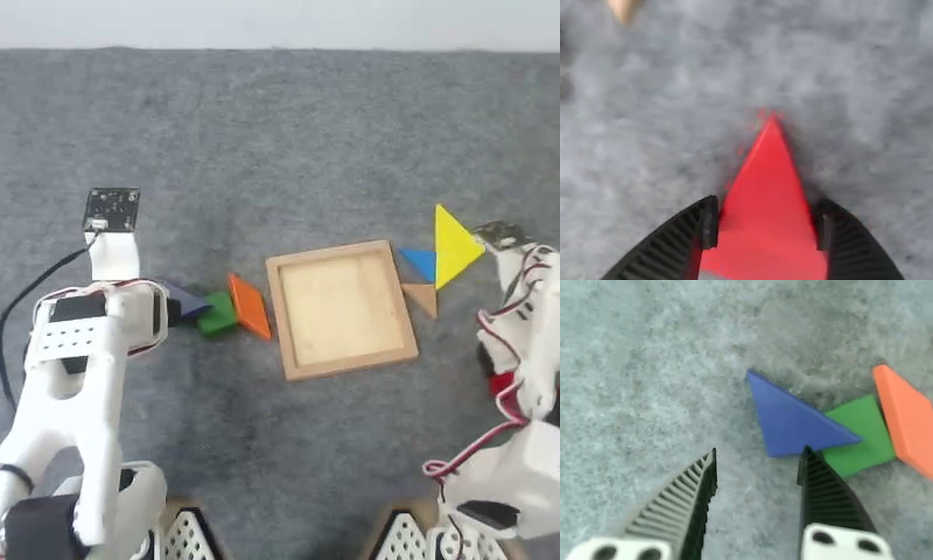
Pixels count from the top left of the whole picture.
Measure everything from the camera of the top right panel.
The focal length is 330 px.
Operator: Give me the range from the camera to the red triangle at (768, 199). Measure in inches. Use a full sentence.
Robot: The red triangle at (768, 199) is at a depth of 4.3 in.
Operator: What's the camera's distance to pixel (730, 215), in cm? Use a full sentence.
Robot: In this image, the depth of pixel (730, 215) is roughly 11.4 cm.
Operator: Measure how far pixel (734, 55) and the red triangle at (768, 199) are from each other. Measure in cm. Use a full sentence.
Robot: Pixel (734, 55) and the red triangle at (768, 199) sit about 4.7 cm from each other.
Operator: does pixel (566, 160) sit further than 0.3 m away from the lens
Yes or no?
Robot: No
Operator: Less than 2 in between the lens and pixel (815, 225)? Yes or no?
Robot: No
